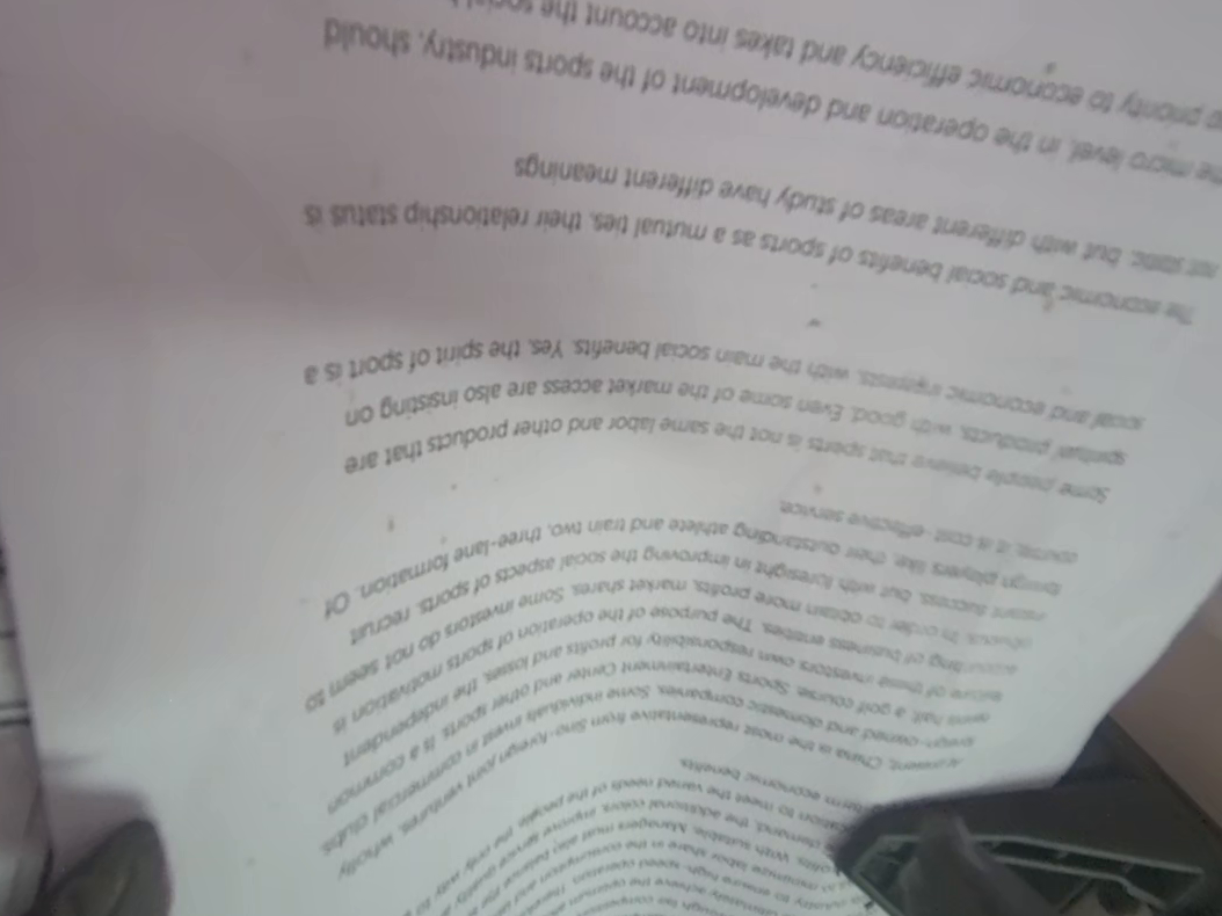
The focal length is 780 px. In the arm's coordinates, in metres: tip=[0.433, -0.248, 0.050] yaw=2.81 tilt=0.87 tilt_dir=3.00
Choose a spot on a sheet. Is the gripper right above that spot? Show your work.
Sheet: at (649, 331)
Spot straight below the gripper: (329, 723)
Error right in the image: about 0.057 m
Error up in the image: about 0.050 m
Image right, in the arm's axes = (cos(yaw), sin(yaw)) = (cos(2.81), sin(2.81)) = (-0.946, 0.326)
Image up, in the arm's axes = (-sin(yaw), cos(yaw)) = (-0.326, -0.946)
Move = error right * image right + error up * image up = 0.057 * (-0.946, 0.326) + 0.050 * (-0.326, -0.946) = (-0.070, -0.029) m
Goal = tip + move = (0.433, -0.248) + (-0.070, -0.029) = (0.363, -0.277) m
Length of the move = sqrt((-0.070)^2 + (-0.029)^2) = 0.076 m
Lined up (within 0.02 m)? 0.076 >= 0.02, so no
